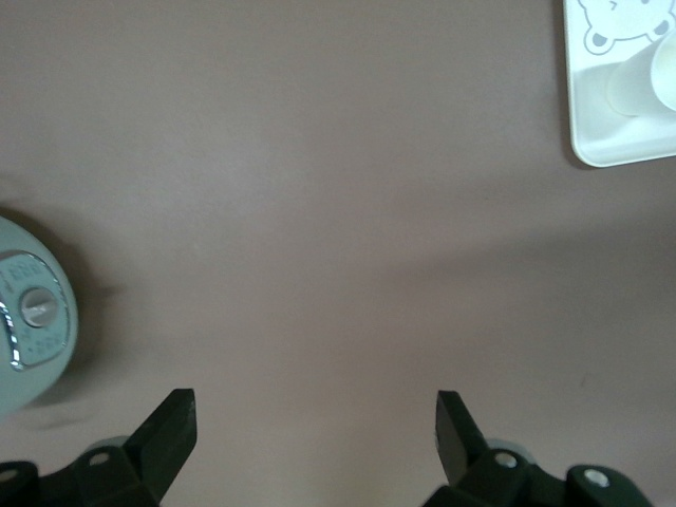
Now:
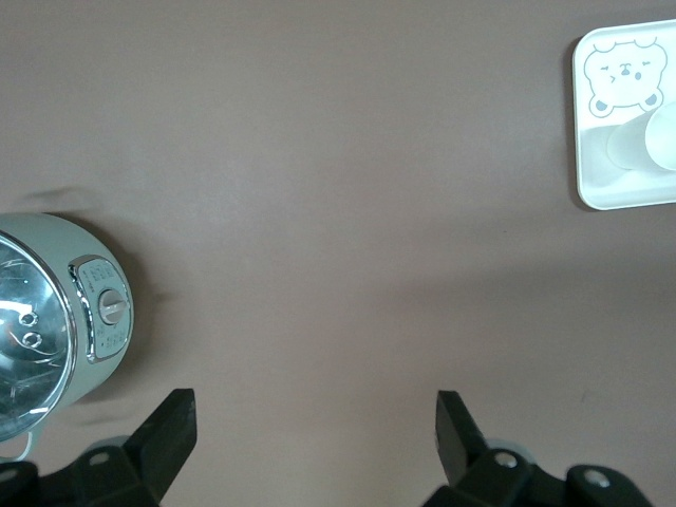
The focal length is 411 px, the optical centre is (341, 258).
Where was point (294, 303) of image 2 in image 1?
[252, 291]
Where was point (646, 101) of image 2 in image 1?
[655, 30]
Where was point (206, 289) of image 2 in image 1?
[155, 280]
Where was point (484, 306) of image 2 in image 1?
[466, 285]
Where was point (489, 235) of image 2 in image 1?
[469, 203]
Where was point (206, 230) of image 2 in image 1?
[148, 215]
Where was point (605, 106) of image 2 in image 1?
[604, 39]
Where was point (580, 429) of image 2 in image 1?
[579, 415]
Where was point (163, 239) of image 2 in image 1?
[102, 227]
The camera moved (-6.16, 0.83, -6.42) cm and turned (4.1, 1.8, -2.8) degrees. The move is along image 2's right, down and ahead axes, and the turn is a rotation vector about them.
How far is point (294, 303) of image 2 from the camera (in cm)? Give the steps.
Match in image 1: (252, 291)
Lens distortion: small
With the camera's turn undone = (252, 291) rotated by (-4.1, -1.8, 2.8) degrees = (235, 316)
Parallax in x = 235 - 294 = -59 px
Pixels from centre = 235 - 341 = -106 px
Depth = (focal length × move right - pixels from centre × move ahead) / parallax = (411 × (-6.16) - (-106) × (-6.42)) / (-59) = (-2531.76 - 680.52) / (-59) = -3212.28 / (-59) = 54.4 cm
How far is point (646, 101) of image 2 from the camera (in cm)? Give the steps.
Match in image 1: (655, 30)
Lens distortion: small
With the camera's turn undone = (655, 30) rotated by (-4.1, -1.8, 2.8) degrees = (634, 86)
Parallax in y = 86 - 101 = -15 px
Pixels from centre = 86 - 258 = -172 px
Depth = (focal length × move down - pixels from centre × move ahead) / parallax = (411 × 0.83 - (-172) × (-6.42)) / (-15) = (341.13 - 1104.24) / (-15) = -763.11 / (-15) = 50.9 cm
